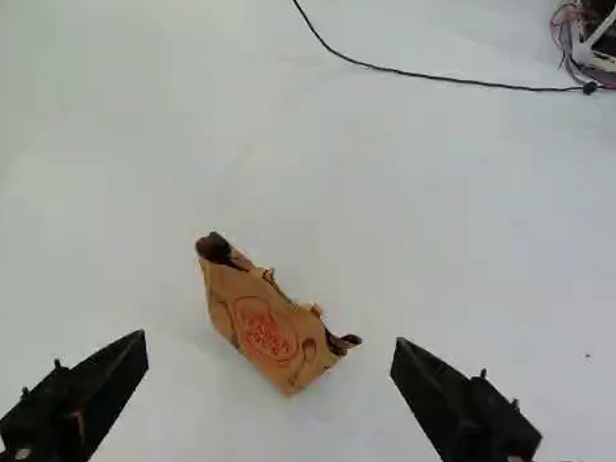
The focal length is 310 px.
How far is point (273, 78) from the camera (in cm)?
123.9
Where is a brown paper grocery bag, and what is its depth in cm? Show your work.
Pixel: (281, 334)
Edge pixels: (202, 273), (326, 369)
Size in the image = sqrt((326 - 202)^2 + (369 - 273)^2) = 157 px
True size ≈ 31.3 cm
Depth = focal length * true size / size in the image = 310 * 31.3 / 157 = 61.8 cm
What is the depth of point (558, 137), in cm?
118.2
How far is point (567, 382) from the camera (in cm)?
86.8
